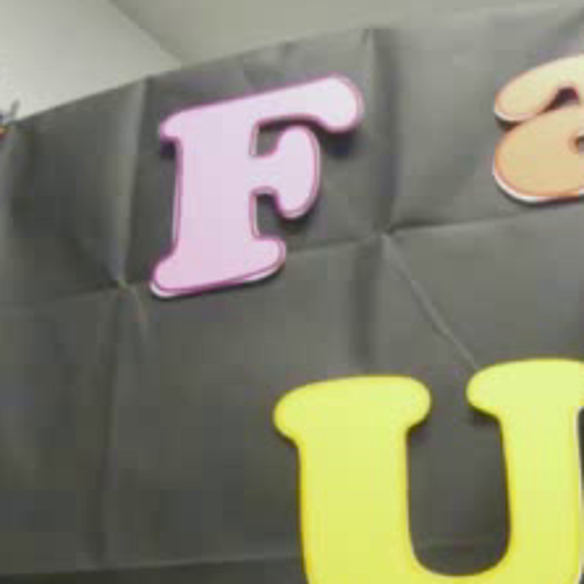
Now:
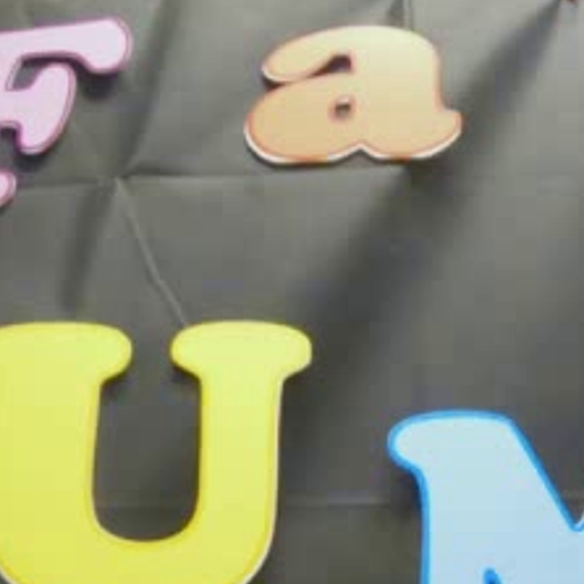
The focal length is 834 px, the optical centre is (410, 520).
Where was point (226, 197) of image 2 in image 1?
[491, 241]
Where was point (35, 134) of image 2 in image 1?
[292, 198]
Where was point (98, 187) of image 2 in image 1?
[365, 243]
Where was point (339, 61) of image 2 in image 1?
[565, 94]
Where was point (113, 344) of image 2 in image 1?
[412, 393]
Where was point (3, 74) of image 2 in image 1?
[244, 142]
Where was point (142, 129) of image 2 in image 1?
[395, 182]
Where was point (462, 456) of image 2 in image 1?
out of view
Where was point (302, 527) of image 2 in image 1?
out of view
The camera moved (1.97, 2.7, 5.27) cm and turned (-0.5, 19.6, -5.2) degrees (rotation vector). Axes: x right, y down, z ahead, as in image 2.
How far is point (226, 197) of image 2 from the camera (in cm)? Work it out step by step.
In image 1: (491, 241)
Lens distortion: too large to triangulate
Estimated depth: about 88.9 cm
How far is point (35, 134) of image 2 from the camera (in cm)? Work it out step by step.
In image 1: (292, 198)
Lens distortion: too large to triangulate
Estimated depth: about 88.2 cm
